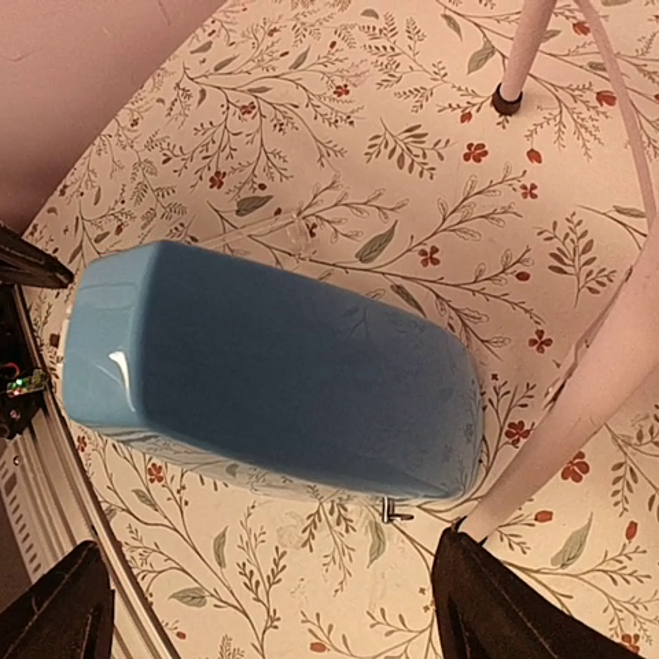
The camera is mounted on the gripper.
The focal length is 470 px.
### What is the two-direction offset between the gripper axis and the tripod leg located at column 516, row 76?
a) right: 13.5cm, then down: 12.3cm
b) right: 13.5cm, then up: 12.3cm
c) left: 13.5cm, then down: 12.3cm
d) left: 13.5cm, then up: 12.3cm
b)

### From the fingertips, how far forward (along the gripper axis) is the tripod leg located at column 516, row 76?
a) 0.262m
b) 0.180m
b)

